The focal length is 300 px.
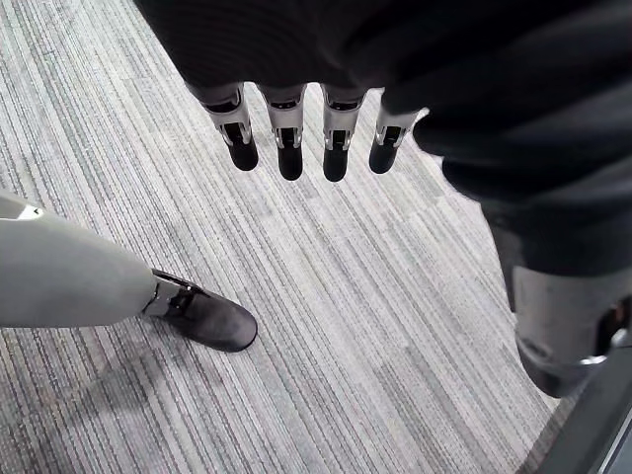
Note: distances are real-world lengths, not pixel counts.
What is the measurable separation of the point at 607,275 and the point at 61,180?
0.603 m

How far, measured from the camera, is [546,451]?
20.47 inches

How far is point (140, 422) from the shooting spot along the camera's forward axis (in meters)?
0.366

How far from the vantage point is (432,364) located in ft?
1.687

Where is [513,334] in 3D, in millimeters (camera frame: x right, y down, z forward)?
(370, 174, 602)

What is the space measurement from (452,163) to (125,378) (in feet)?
1.489

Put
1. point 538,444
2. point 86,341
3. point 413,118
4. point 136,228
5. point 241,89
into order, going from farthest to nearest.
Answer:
point 538,444
point 136,228
point 86,341
point 413,118
point 241,89

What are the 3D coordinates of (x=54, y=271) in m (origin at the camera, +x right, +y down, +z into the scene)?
(-0.158, 0.014, 0.176)

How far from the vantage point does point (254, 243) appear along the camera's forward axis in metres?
0.503

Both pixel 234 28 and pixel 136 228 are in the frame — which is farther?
pixel 136 228

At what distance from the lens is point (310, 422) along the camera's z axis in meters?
0.422

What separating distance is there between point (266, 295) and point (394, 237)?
279mm

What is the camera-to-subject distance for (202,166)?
0.531 meters

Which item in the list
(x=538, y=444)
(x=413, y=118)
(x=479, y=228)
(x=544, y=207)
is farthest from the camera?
(x=479, y=228)

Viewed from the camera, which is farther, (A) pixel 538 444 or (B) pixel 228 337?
(A) pixel 538 444

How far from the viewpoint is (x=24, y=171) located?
0.436m

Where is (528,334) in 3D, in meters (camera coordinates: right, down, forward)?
(0.062, 0.027, 0.093)

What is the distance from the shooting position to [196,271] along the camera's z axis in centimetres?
45.7

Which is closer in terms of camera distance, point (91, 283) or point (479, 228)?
point (91, 283)

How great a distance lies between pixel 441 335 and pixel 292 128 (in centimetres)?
50.2

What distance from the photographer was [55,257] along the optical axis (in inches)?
6.89

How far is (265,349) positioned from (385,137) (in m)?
0.375

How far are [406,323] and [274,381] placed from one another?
244mm
